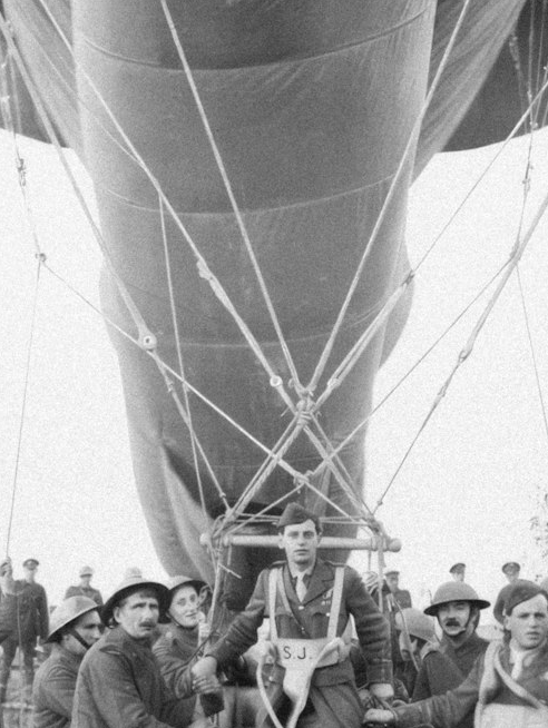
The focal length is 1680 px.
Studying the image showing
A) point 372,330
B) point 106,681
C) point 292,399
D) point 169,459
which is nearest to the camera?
point 106,681

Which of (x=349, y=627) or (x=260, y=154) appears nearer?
(x=349, y=627)

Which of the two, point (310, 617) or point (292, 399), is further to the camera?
point (292, 399)

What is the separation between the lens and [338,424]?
11.1m

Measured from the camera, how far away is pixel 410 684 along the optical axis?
26.5ft

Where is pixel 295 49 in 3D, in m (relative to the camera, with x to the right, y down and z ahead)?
(0.11, -1.57, 8.32)

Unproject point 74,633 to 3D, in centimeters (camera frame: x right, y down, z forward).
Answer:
(-87, 117, 733)

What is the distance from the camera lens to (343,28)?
27.3ft

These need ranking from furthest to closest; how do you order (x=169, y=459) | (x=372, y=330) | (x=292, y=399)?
1. (x=169, y=459)
2. (x=292, y=399)
3. (x=372, y=330)

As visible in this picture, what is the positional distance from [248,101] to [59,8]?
177 centimetres

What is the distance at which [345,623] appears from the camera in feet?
21.8

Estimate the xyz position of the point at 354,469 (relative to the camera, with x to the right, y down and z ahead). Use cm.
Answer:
(56, 73, 1159)

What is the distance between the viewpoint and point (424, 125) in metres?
11.3

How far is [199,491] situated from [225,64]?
3.75m

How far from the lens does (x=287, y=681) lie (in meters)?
6.47

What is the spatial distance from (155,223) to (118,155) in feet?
1.49

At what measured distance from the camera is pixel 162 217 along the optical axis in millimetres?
9465

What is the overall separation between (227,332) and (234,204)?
1619mm

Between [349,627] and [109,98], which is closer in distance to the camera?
[349,627]

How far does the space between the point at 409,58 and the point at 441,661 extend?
10.4 ft

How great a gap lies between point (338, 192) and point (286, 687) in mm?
3470

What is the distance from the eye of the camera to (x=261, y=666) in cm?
653

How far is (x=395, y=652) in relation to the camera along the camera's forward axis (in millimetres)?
8355
